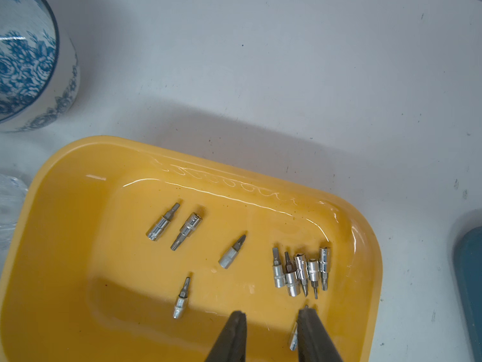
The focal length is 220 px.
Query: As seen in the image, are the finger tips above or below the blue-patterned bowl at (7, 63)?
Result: below
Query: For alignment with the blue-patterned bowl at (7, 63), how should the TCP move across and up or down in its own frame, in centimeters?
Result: 23.0 cm left, 9.8 cm up
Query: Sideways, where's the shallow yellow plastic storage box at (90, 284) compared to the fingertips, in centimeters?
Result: 15.6 cm left
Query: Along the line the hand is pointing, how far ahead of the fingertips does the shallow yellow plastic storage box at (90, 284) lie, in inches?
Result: approx. 3.1 in
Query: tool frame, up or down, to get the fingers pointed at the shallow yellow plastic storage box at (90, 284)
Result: down
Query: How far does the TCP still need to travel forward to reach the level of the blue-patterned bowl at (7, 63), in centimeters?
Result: approx. 16.1 cm
